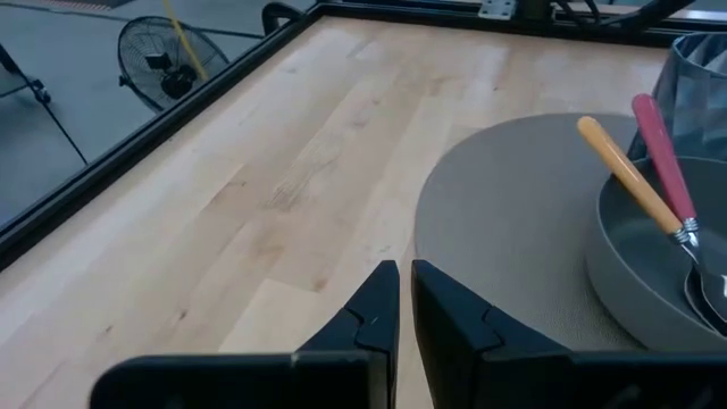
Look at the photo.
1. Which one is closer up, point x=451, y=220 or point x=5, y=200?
point x=451, y=220
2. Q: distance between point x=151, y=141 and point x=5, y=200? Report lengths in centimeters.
198 centimeters
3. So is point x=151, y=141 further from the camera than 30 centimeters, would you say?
yes
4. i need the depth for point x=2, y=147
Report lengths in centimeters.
205 centimeters
